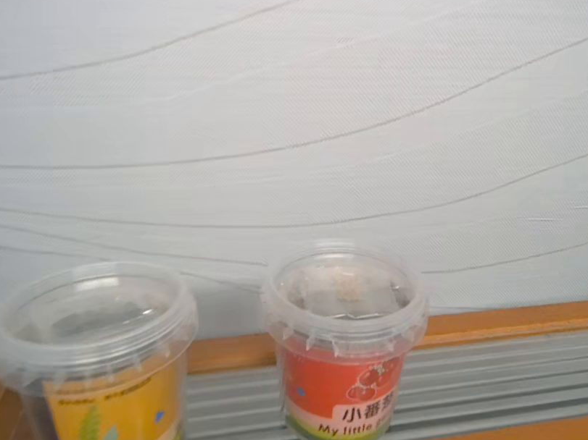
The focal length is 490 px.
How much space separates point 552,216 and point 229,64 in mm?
363

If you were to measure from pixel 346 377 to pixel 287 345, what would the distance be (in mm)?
25

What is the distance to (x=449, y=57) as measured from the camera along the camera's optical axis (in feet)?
1.393

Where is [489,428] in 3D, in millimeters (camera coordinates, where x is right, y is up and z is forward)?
(88, -87, 207)

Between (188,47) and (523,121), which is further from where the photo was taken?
(523,121)

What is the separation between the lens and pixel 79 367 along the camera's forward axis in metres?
0.156

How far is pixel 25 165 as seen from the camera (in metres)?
0.406

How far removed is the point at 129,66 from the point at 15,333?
0.873 ft

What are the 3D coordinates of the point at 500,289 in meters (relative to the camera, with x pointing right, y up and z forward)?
(0.236, -0.075, 0.536)

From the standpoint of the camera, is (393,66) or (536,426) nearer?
(536,426)

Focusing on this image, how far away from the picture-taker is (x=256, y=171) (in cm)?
43.7

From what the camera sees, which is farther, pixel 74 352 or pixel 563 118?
pixel 563 118

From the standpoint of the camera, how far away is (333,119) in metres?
0.430

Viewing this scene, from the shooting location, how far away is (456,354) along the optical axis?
25.5cm

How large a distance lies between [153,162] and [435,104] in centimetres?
25.0

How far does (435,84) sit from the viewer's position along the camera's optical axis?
0.432 meters

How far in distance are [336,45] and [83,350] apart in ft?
1.050

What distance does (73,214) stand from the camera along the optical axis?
42.8cm

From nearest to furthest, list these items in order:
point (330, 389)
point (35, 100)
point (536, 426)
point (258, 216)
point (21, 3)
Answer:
point (330, 389) → point (536, 426) → point (21, 3) → point (35, 100) → point (258, 216)

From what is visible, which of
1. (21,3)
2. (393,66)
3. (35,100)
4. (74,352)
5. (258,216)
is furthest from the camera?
(258,216)

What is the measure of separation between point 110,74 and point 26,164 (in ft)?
0.321

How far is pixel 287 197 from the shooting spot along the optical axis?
45.3cm

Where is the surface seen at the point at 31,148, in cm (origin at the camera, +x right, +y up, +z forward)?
(-20.4, 5.1, 40.2)
